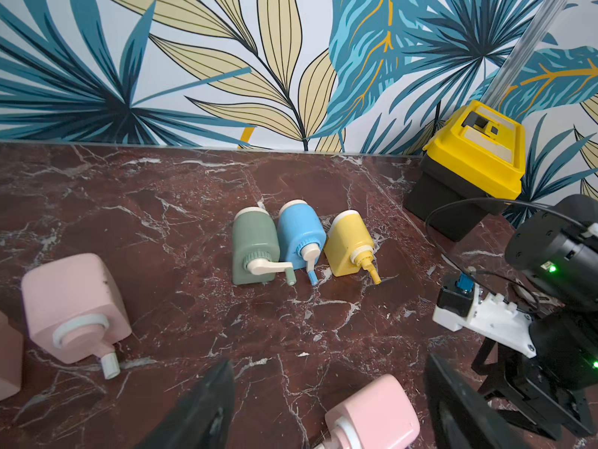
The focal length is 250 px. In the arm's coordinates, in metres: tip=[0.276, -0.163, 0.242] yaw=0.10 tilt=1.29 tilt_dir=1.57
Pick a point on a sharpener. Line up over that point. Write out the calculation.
Sharpener: pixel (375, 416)
Where the gripper would land: (256, 448)
Offset right in the image: about 0.094 m
Offset up in the image: about 0.016 m
Image right, in the arm's axes = (cos(yaw), sin(yaw)) = (cos(0.10), sin(0.10)) = (0.995, 0.100)
Image up, in the arm's axes = (-sin(yaw), cos(yaw)) = (-0.100, 0.995)
Move = offset right * image right + offset up * image up = 0.094 * (0.995, 0.100) + 0.016 * (-0.100, 0.995) = (0.092, 0.025) m
Goal = tip + move = (0.276, -0.163) + (0.092, 0.025) = (0.368, -0.138) m
Length of the move = sqrt(0.092^2 + 0.025^2) = 0.095 m
Lined up before moving (within 0.02 m)? 0.095 >= 0.02, so no
